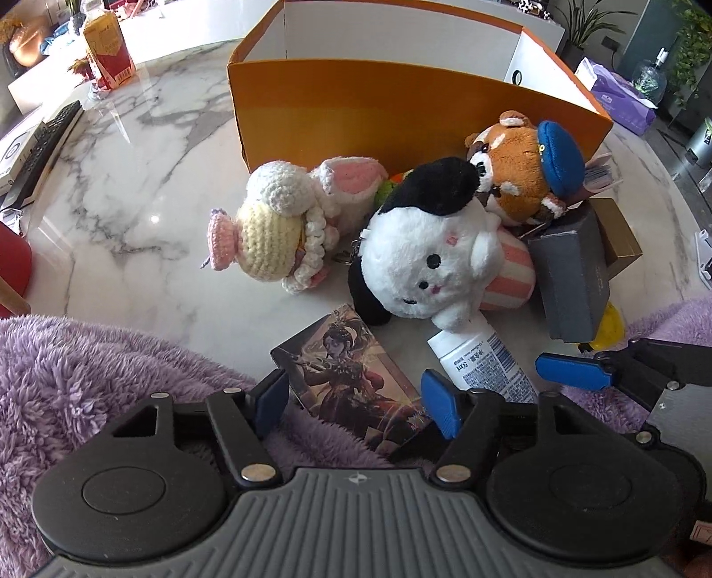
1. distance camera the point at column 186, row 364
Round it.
Roughly 5 inches from the viewpoint.
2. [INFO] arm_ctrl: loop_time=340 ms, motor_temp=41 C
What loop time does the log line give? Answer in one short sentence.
The log line gives a loop time of 340 ms.
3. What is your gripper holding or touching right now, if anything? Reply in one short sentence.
My gripper doesn't appear to be holding anything, though its fingers are close to the items on the table.
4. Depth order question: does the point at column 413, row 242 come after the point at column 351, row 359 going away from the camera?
no
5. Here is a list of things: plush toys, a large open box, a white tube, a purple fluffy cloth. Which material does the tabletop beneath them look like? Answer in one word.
Marble
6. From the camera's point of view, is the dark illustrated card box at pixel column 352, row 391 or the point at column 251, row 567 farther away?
That's the dark illustrated card box at pixel column 352, row 391.
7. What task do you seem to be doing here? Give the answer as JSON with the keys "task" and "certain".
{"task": "picking up toys and small items from the table, perhaps to put them in the open box", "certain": false}
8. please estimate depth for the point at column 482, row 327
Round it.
About 7 inches from the camera.
